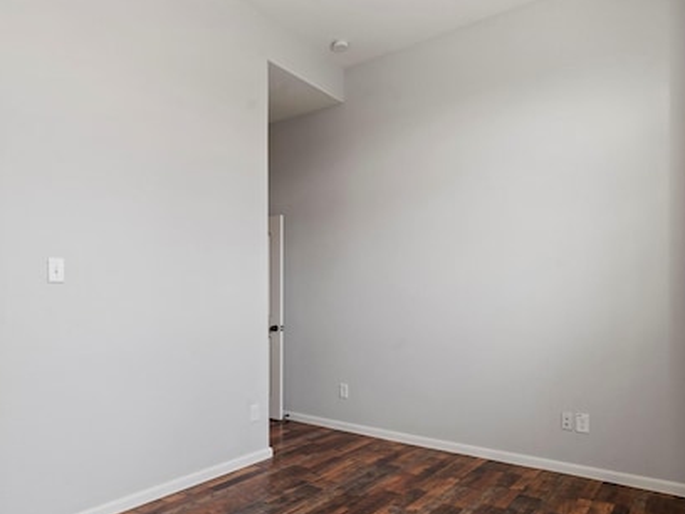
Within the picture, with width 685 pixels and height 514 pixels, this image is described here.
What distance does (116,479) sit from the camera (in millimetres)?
2888

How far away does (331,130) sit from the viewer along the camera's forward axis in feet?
16.7

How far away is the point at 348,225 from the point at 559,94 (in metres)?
1.97

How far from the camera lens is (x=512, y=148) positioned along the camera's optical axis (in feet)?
13.3

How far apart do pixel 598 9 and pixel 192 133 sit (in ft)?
9.36

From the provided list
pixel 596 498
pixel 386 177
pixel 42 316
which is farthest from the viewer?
pixel 386 177

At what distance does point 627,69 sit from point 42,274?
3.76 meters

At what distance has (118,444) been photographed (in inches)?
115

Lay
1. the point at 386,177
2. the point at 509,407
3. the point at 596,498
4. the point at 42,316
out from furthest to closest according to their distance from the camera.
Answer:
the point at 386,177 > the point at 509,407 > the point at 596,498 > the point at 42,316

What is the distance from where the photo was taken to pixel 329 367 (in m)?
4.91

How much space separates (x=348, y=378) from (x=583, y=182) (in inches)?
98.1

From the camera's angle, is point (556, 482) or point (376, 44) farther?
point (376, 44)

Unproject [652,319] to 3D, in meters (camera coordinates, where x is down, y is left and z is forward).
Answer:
(0.41, -1.96, 3.45)

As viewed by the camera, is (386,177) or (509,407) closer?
(509,407)

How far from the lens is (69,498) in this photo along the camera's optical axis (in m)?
2.65

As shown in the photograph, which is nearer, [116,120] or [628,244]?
[116,120]

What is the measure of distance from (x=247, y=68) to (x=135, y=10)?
95 cm

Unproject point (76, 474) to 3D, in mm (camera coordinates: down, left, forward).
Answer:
(1153, 1412, 2692)

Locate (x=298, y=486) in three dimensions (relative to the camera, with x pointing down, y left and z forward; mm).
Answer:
(1478, 289, 3324)

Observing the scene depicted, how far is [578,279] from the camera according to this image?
12.2 feet

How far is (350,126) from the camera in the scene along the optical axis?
4.95 m

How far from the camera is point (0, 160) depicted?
249 cm

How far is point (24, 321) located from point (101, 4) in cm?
177
